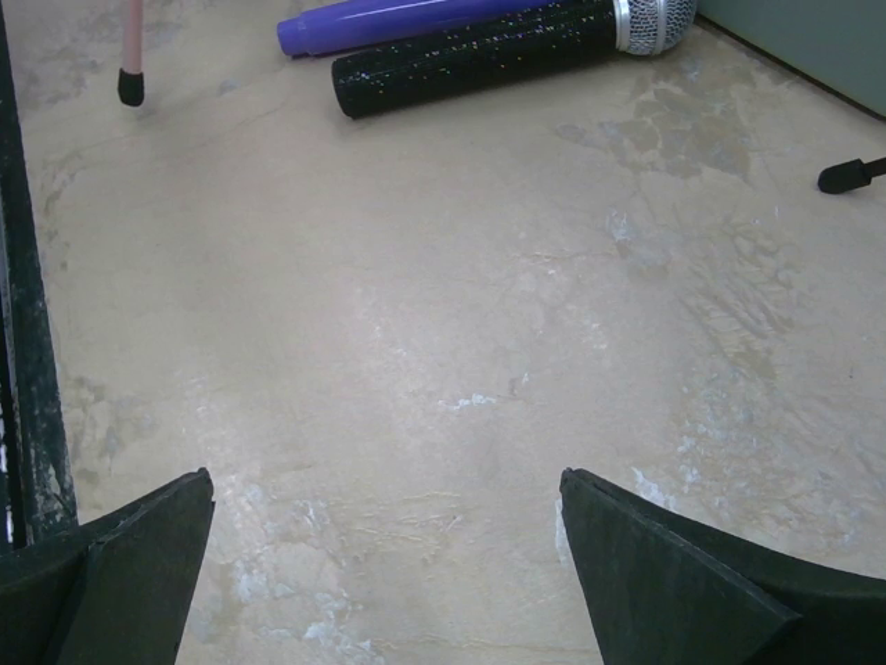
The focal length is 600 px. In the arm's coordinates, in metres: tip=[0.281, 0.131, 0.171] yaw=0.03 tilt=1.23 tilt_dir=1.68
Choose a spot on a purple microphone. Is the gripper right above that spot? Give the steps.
Purple microphone: at (330, 38)
Spot straight below the gripper: (462, 569)
Error right in the picture ≈ -0.074 m
Error up in the picture ≈ 0.376 m
Picture right, in the arm's axes = (cos(yaw), sin(yaw)) = (cos(0.03), sin(0.03)) = (1.000, 0.030)
Picture up, in the arm's axes = (-sin(yaw), cos(yaw)) = (-0.030, 1.000)
Move = error right · picture right + error up · picture up = -0.074 · (1.000, 0.030) + 0.376 · (-0.030, 1.000) = (-0.085, 0.374) m
Goal = tip + move = (0.281, 0.131) + (-0.085, 0.374) = (0.196, 0.505) m
Distance to move = √((-0.085)² + 0.374²) = 0.384 m
Lined up (within 0.02 m)? 0.384 ≥ 0.02, so no
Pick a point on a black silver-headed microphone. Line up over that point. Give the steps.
Black silver-headed microphone: at (550, 38)
Spot straight below the gripper: (462, 569)
Error right in the picture ≈ 0.080 m
Error up in the picture ≈ 0.310 m
Picture right, in the arm's axes = (cos(yaw), sin(yaw)) = (cos(0.03), sin(0.03)) = (1.000, 0.030)
Picture up, in the arm's axes = (-sin(yaw), cos(yaw)) = (-0.030, 1.000)
Move = error right · picture right + error up · picture up = 0.080 · (1.000, 0.030) + 0.310 · (-0.030, 1.000) = (0.071, 0.312) m
Goal = tip + move = (0.281, 0.131) + (0.071, 0.312) = (0.352, 0.443) m
Distance to move = √(0.071² + 0.312²) = 0.320 m
Lined up before moving (within 0.02 m)? 0.320 ≥ 0.02, so no
